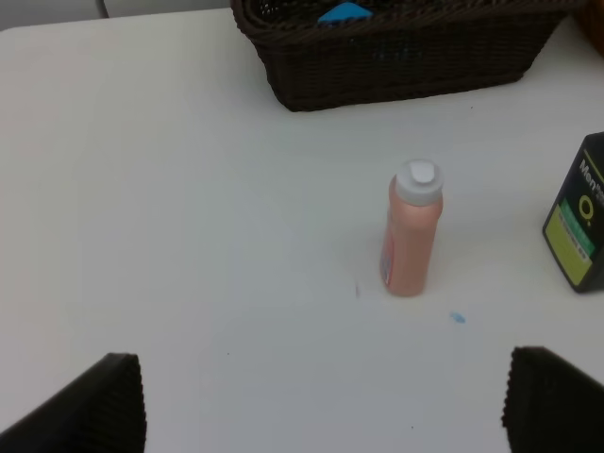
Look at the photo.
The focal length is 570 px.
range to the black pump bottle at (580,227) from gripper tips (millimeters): 322
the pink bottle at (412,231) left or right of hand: right
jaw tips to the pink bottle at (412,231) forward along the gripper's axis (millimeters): 226
